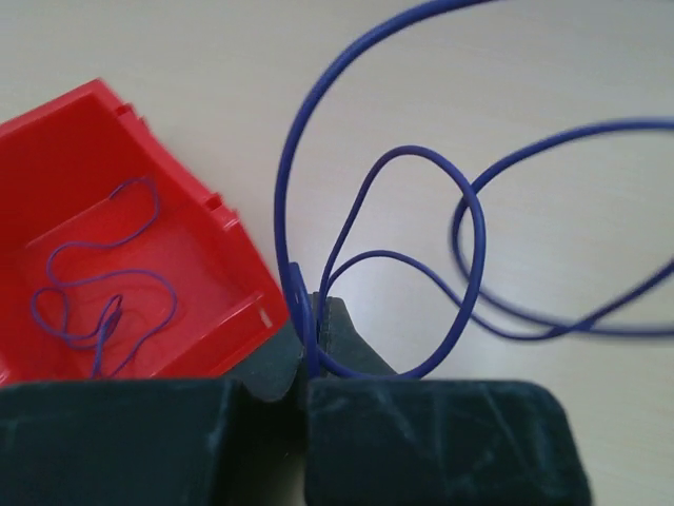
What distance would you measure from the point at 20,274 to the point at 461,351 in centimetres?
28.2

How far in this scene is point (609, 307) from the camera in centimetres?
26.1

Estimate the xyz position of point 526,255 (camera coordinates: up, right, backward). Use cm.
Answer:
(0.2, 12.8, -28.3)

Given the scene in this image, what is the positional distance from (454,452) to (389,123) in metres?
0.337

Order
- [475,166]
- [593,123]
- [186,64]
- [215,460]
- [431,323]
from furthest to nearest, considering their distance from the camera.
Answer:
[186,64] → [593,123] → [475,166] → [431,323] → [215,460]

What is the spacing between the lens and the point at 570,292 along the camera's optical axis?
10.65 inches

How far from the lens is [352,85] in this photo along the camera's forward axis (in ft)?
1.192

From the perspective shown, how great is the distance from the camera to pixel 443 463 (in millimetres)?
31

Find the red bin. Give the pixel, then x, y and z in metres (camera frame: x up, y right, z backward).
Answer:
[226, 227], at (0.015, -0.054, -0.198)

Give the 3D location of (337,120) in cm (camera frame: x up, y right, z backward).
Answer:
(11.5, -0.2, -34.2)

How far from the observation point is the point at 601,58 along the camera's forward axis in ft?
1.277

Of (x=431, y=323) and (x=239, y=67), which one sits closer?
(x=431, y=323)

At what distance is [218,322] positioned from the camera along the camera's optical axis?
0.208 metres

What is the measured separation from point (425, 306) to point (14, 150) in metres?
0.258

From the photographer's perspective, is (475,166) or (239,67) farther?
(239,67)

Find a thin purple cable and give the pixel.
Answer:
(103, 278)

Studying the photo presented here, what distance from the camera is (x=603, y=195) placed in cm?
31.0

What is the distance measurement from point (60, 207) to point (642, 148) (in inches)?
17.42

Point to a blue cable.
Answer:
(477, 216)

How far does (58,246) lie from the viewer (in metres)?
0.274
